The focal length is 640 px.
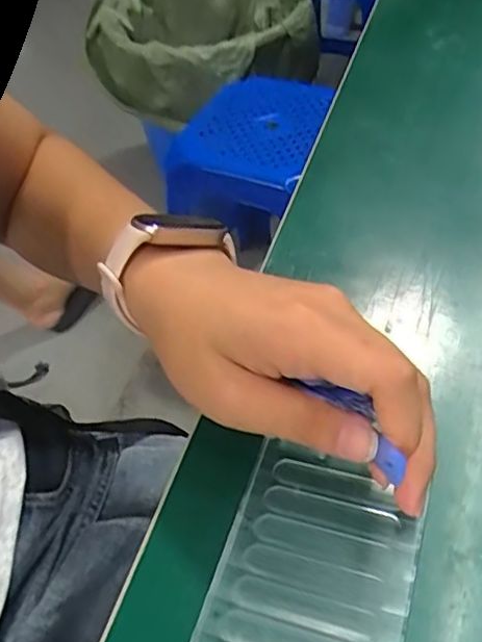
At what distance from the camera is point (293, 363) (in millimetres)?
217

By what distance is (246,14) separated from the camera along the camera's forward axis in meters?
1.28

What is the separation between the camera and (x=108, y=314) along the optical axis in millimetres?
1236

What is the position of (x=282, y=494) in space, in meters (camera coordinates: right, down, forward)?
(0.016, 0.068, 0.246)

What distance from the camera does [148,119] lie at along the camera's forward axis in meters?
1.19

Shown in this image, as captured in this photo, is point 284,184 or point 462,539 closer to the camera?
point 462,539

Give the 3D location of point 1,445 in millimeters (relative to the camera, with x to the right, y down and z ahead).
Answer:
(-144, 75, 388)

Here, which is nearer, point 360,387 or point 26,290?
point 360,387

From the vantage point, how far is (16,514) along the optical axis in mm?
372

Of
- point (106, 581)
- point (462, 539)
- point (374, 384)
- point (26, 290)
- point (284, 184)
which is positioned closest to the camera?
point (374, 384)

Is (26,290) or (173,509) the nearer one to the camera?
(173,509)

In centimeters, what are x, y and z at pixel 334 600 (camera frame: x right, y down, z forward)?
(3.2, 9.6, 21.7)

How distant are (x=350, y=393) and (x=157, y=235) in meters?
0.11

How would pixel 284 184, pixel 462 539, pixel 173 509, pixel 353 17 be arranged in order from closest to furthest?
pixel 462 539
pixel 173 509
pixel 284 184
pixel 353 17

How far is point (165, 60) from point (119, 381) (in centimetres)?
58.4

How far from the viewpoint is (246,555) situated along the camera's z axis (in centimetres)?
23.3

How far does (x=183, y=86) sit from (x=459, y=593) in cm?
103.7

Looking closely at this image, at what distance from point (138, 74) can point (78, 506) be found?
0.94 metres

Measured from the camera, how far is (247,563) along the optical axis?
23.0 centimetres

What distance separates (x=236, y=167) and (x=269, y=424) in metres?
0.77

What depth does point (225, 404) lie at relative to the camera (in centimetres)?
23.3

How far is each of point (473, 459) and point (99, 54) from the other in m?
1.16

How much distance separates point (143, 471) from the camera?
426 millimetres
